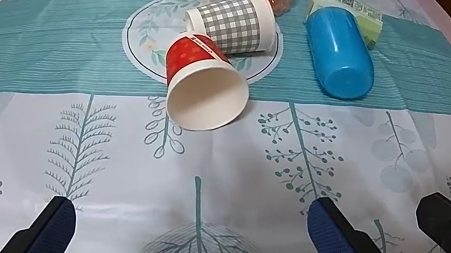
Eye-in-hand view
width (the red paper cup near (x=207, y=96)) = 6.5 cm.
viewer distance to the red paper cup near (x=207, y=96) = 25.4 cm.
